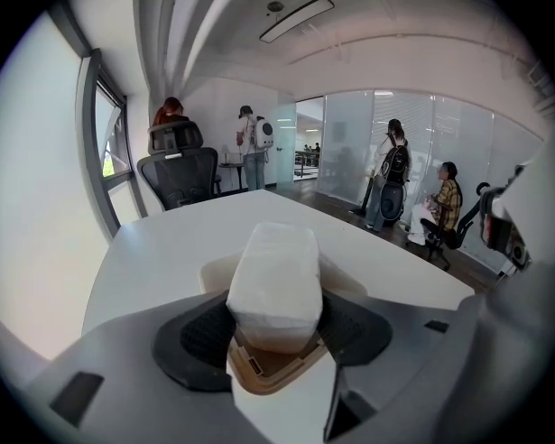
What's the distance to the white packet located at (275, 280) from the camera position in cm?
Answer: Roughly 7.9 centimetres
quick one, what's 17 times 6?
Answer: It's 102
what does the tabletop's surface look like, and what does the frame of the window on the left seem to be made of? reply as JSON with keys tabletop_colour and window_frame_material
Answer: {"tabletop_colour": "white", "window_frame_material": "metal"}
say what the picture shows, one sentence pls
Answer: A gripper with black fingers holds a white, block-shaped item over a white table in an office, with several people in the background.
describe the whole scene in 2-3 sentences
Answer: This is a wide fisheye view of a bright office room with a large white table in the middle and a gripper in the foreground holding a white block-like object. Behind the table there are office chairs and a few people, some standing with backpacks and some sitting. There's a window on the left and frosted glass partitions along the back right.
